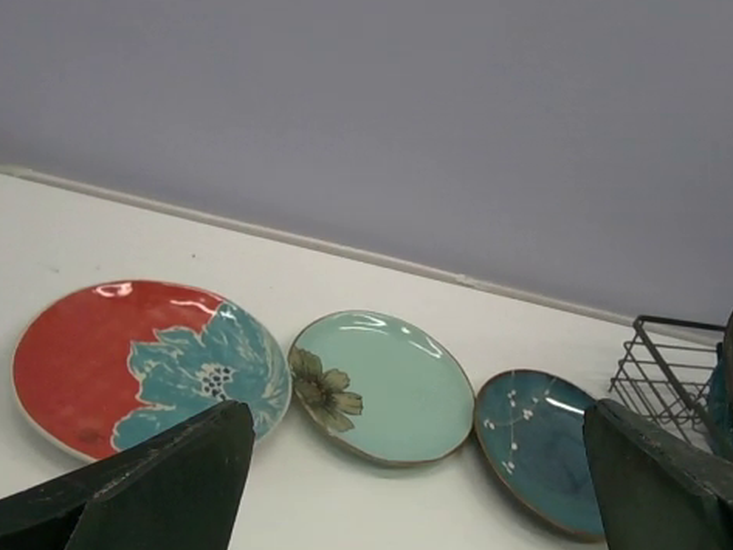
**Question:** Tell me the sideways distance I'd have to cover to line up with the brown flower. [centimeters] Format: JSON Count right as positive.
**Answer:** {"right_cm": -10.7}

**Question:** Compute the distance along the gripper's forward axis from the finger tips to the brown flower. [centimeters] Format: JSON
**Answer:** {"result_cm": 24.7}

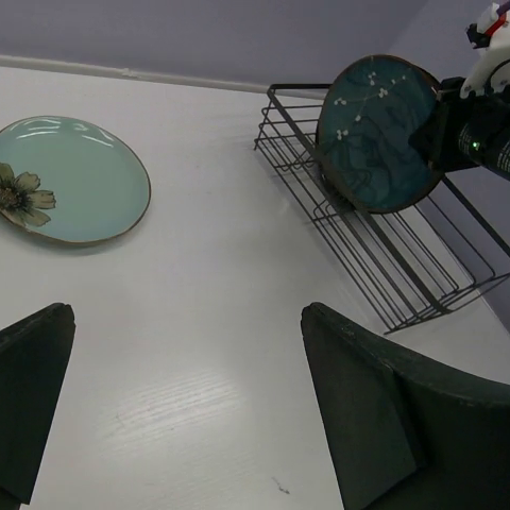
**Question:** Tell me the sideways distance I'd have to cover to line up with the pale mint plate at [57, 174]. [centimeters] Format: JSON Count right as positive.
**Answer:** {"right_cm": -17.1}

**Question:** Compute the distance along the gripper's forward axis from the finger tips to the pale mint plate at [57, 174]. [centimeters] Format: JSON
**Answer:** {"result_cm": 31.9}

